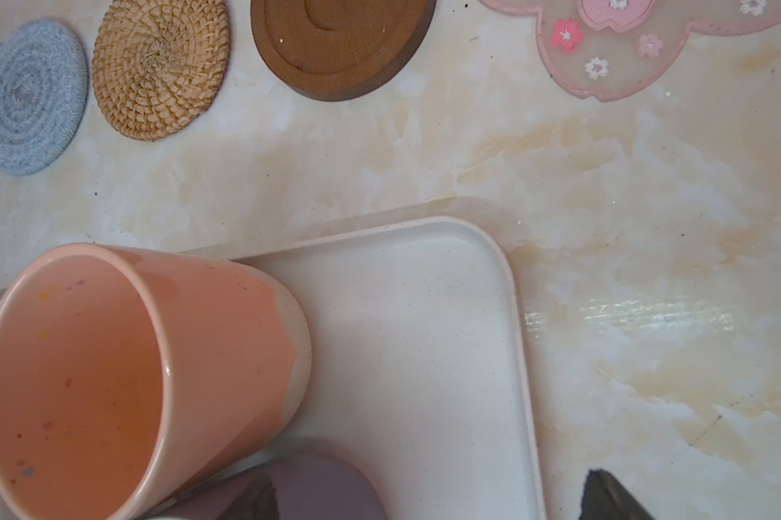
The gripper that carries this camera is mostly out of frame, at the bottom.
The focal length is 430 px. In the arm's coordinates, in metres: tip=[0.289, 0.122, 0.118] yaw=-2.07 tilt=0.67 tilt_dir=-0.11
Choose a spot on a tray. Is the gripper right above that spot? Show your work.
Tray: at (417, 401)
Where the gripper would land: (492, 414)
Gap right in the picture ≈ -0.035 m
Gap up in the picture ≈ 0.004 m
Picture right, in the arm's axes = (cos(yaw), sin(yaw)) = (cos(-2.07), sin(-2.07)) = (-0.479, -0.878)
Picture up, in the arm's axes = (-sin(yaw), cos(yaw)) = (0.878, -0.479)
Move = gap right × picture right + gap up × picture up = -0.035 × (-0.479, -0.878) + 0.004 × (0.878, -0.479) = (0.020, 0.029) m
New position = tip + move = (0.289, 0.122) + (0.020, 0.029) = (0.309, 0.151) m
Distance to move = √(0.020² + 0.029²) = 0.035 m
Lined up (within 0.02 m)? 0.035 ≥ 0.02, so no
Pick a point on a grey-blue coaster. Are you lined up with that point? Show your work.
Grey-blue coaster: at (36, 80)
Where the gripper would land: (492, 414)
Gap right in the picture ≈ -0.314 m
Gap up in the picture ≈ 0.191 m
Picture right, in the arm's axes = (cos(yaw), sin(yaw)) = (cos(-2.07), sin(-2.07)) = (-0.479, -0.878)
Picture up, in the arm's axes = (-sin(yaw), cos(yaw)) = (0.878, -0.479)
Move = gap right × picture right + gap up × picture up = -0.314 × (-0.479, -0.878) + 0.191 × (0.878, -0.479) = (0.318, 0.184) m
New position = tip + move = (0.289, 0.122) + (0.318, 0.184) = (0.607, 0.306) m
Distance to move = √(0.318² + 0.184²) = 0.367 m
Lined up (within 0.02 m)? 0.367 ≥ 0.02, so no
